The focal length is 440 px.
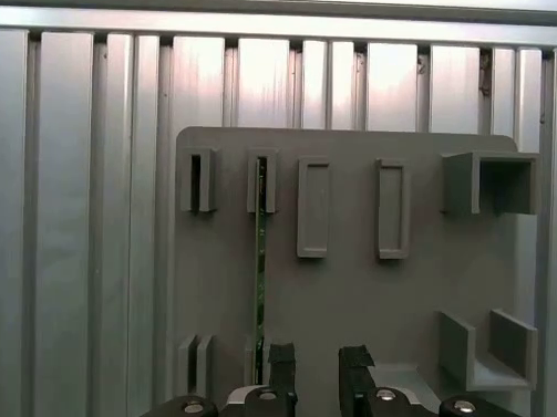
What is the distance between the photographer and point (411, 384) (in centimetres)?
24.6

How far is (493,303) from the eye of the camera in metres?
0.265

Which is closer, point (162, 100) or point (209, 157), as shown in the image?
point (209, 157)

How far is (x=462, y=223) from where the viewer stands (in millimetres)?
263

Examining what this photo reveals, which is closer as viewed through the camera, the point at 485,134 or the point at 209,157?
the point at 209,157

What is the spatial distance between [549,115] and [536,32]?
53 millimetres

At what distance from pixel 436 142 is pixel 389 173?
38mm

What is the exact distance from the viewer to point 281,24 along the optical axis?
265 millimetres

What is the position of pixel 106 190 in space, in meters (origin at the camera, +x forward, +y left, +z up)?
(0.269, 0.104, 0.011)

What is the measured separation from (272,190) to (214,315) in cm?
8.5

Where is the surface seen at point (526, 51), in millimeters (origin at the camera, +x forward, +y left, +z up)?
(267, -156, 99)

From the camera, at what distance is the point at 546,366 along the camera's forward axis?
0.897 ft

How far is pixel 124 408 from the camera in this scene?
272 millimetres

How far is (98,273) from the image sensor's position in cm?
27.1

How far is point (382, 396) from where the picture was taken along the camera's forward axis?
0.112 metres

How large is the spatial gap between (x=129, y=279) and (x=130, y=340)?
3.7 cm

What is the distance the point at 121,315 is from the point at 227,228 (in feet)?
0.279

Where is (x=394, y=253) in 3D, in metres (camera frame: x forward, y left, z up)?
(0.252, -0.067, -0.026)

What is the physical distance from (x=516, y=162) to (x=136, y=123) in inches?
8.65

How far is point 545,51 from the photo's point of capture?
0.269m

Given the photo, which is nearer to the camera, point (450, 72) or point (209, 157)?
point (209, 157)
